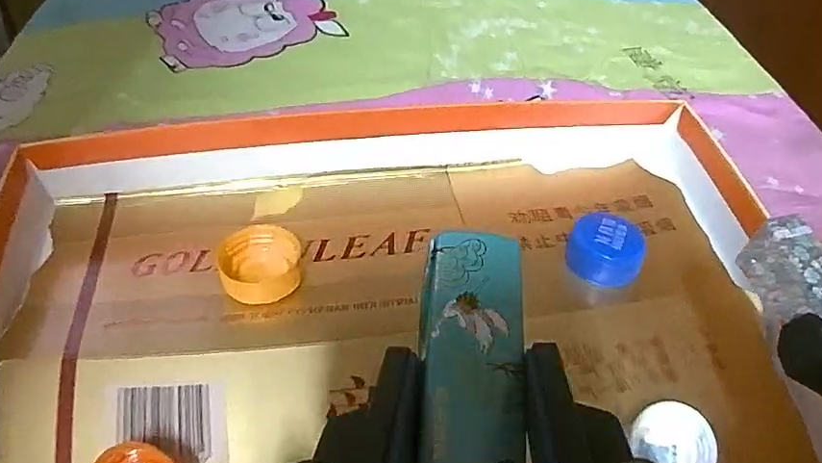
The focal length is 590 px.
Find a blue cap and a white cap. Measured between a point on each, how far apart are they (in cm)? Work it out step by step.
Blue cap: at (607, 248), depth ~ 21.4 cm
White cap: at (673, 440), depth ~ 16.2 cm
Offset across the image ~ 5.6 cm
Depth offset = 21.4 - 16.2 = 5.2 cm
Straight-line distance = sqrt(offset across the image**2 + depth offset**2) = sqrt(5.6**2 + 5.2**2) = 7.6 cm
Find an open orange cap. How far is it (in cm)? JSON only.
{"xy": [259, 262], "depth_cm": 19.3}
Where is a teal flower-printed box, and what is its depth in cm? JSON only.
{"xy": [471, 384], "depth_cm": 11.4}
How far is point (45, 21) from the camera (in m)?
0.321
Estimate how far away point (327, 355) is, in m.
0.180
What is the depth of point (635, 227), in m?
0.224
